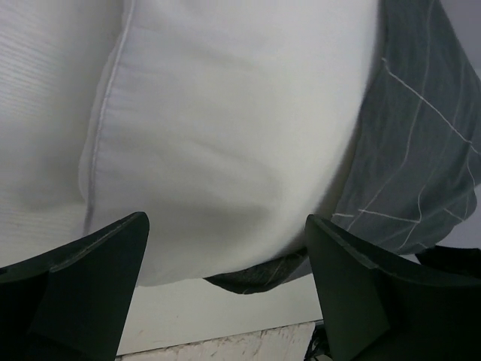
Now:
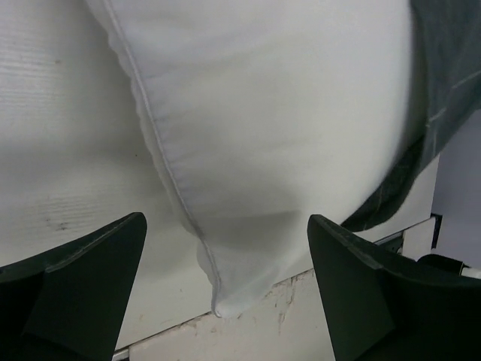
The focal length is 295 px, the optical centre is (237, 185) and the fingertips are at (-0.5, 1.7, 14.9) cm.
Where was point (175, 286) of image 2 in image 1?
[170, 310]
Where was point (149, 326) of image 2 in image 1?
[142, 342]
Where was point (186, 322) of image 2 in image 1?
[171, 347]
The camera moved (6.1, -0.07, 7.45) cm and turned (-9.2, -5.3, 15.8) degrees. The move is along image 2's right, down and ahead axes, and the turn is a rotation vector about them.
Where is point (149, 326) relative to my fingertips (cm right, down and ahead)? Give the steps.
Same point in image 1: (142, 342)
Lens distortion: small
Corrected for the turn = (142, 342) rotated by (9.2, 5.3, -15.8) degrees = (212, 298)
Disparity in x = 212 - 149 = 63 px
Pixels from centre = 212 - 237 = -25 px
Depth = (focal length · move right - pixels from centre · move ahead) / disparity = (295 · 6.1 - (-25) · 7.45) / 63 = (1799.5 - (-186.25)) / 63 = 1985.75 / 63 = 31.5 cm
Right of the camera ≈ -9.5 cm
Down from the camera ≈ 15.3 cm
Offset = (right, down, depth) - fingertips = (-9.5, 15.3, 31.5) - (-0.5, 1.7, 14.9) = (-9.0, 13.6, 16.6) cm
Between the fingers? no
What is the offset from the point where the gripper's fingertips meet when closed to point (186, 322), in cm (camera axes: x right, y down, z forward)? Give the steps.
Same point in image 1: (171, 347)
Lens distortion: small
Corrected for the turn = (171, 347) rotated by (9.2, 5.3, -15.8) degrees = (239, 296)
Disparity in x = 239 - 186 = 53 px
Pixels from centre = 239 - 237 = 2 px
Depth = (focal length · move right - pixels from centre · move ahead) / disparity = (295 · 6.1 - 2 · 7.45) / 53 = (1799.5 - 14.9) / 53 = 1784.6 / 53 = 33.7 cm
Right of the camera = (x - centre x) · depth / focal length = (186 - 237) · 33.7 / 295 = -5.8 cm
Down from the camera = (y - centre y) · depth / focal length = (322 - 185) · 33.7 / 295 = 15.7 cm
Offset = (right, down, depth) - fingertips = (-5.8, 15.7, 33.7) - (-0.5, 1.7, 14.9) = (-5.3, 14.0, 18.8) cm
Between the fingers? no
